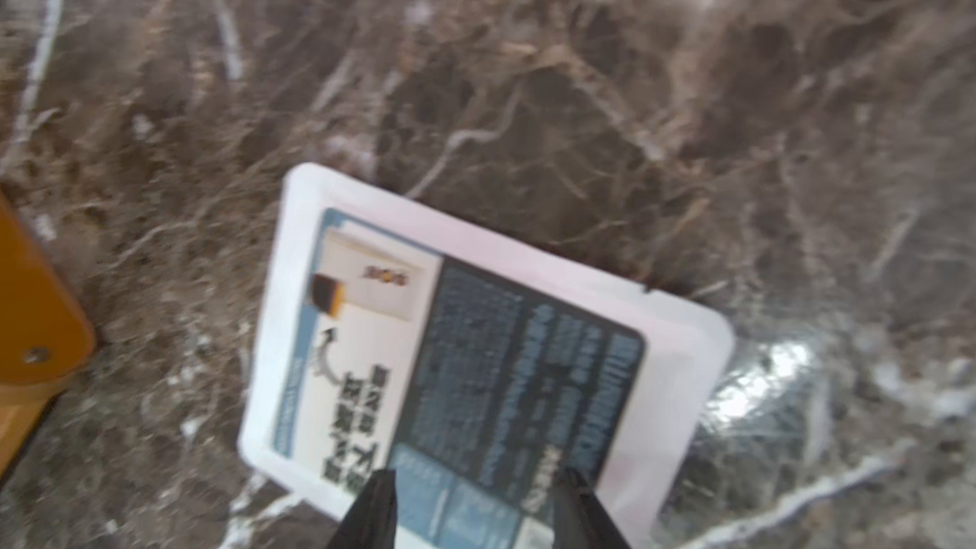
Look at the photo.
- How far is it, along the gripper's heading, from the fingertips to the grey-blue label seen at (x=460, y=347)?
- 2.9 centimetres along the approach axis.
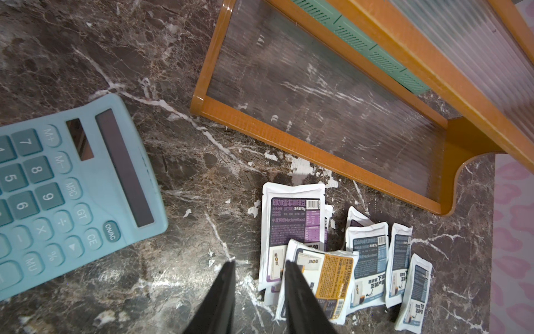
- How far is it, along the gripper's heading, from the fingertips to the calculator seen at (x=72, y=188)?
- 6.6 centimetres along the approach axis.
